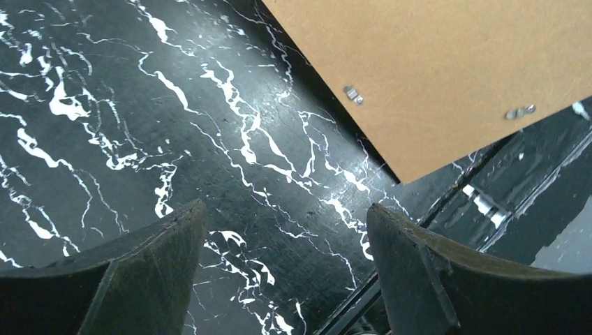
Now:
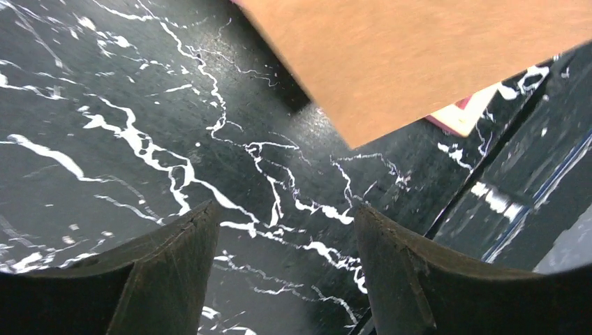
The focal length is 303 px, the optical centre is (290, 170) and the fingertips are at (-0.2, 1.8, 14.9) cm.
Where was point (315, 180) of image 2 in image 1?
[342, 149]
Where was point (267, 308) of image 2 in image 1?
[285, 249]
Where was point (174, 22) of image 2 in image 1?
[274, 27]
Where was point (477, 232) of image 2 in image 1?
[467, 229]
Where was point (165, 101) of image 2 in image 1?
[254, 71]
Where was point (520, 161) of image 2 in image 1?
[503, 175]
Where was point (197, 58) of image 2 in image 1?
[282, 51]
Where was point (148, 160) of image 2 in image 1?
[232, 107]
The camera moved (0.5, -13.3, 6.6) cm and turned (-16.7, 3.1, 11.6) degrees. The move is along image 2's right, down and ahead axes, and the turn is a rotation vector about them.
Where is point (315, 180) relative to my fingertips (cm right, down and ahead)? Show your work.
Match in image 1: (342, 149)
Lens distortion: small
With the camera's turn undone = (342, 149) rotated by (16.7, -3.1, -11.6) degrees = (313, 48)
Shift in y = 48 - 180 = -132 px
Pixels from centre = 48 - 170 = -122 px
Depth = (focal length * move down - pixels from centre * move ahead) / shift = (303 * (-13.3) - (-122) * 6.6) / (-132) = (-4029.9 - (-805.2)) / (-132) = -3224.7 / (-132) = 24.4 cm
Right of the camera = (x - centre x) * depth / focal length = (315 - 290) * 24.4 / 303 = 2.0 cm
Down from the camera = (y - centre y) * depth / focal length = (180 - 170) * 24.4 / 303 = 0.8 cm
From the fingertips = (right, down, depth) - fingertips = (2.0, 0.8, 24.4) - (-0.2, 1.8, 14.9) = (2.2, -1.0, 9.5) cm
Would the fingertips close on that exact spot? no
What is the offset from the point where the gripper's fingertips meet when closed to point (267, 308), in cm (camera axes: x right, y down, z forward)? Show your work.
Match in image 1: (285, 249)
Lens distortion: small
With the camera's turn undone = (285, 249) rotated by (16.7, -3.1, -11.6) degrees = (276, 161)
Shift in y = 161 - 308 = -147 px
Pixels from centre = 161 - 170 = -9 px
Depth = (focal length * move down - pixels from centre * move ahead) / shift = (303 * (-13.3) - (-9) * 6.6) / (-147) = (-4029.9 - (-59.4)) / (-147) = -3970.5 / (-147) = 27.0 cm
Right of the camera = (x - centre x) * depth / focal length = (267 - 290) * 27.0 / 303 = -2.0 cm
Down from the camera = (y - centre y) * depth / focal length = (308 - 170) * 27.0 / 303 = 12.3 cm
From the fingertips = (right, down, depth) - fingertips = (-2.0, 12.3, 27.0) - (-0.2, 1.8, 14.9) = (-1.8, 10.5, 12.1) cm
Would the fingertips close on that exact spot? no
